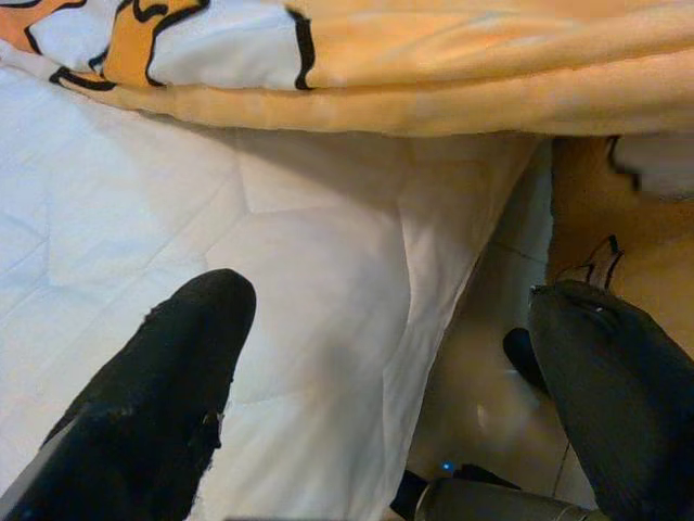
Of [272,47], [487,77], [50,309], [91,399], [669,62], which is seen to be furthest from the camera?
[50,309]

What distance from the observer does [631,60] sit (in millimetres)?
121

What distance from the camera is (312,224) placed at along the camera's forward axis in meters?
0.28

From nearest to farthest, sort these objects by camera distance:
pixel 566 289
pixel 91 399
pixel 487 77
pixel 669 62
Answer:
1. pixel 91 399
2. pixel 566 289
3. pixel 669 62
4. pixel 487 77

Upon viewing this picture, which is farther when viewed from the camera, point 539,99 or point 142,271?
point 142,271

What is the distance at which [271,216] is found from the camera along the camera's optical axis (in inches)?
10.82

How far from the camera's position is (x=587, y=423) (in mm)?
76

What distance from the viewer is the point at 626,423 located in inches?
2.66

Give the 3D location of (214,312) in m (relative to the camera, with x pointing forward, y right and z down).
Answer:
(0.081, -0.025, 0.009)

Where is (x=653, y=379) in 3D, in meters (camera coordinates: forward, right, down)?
(0.066, 0.046, 0.018)

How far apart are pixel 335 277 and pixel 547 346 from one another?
0.19 m

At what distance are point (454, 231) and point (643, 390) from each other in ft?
0.86

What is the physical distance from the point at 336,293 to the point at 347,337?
0.092 ft

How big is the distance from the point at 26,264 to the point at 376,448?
24.6 cm

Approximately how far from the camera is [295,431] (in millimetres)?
256

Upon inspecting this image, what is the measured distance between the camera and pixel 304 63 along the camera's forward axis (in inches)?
6.71

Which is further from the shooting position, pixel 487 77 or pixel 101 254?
pixel 101 254

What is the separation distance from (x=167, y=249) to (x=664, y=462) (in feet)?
0.85

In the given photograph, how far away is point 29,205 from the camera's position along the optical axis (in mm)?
288

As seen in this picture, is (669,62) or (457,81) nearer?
(669,62)

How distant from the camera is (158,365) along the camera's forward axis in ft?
0.21

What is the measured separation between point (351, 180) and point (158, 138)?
13.6 cm

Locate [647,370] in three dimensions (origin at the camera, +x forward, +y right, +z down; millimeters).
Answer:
(68, 46, 17)
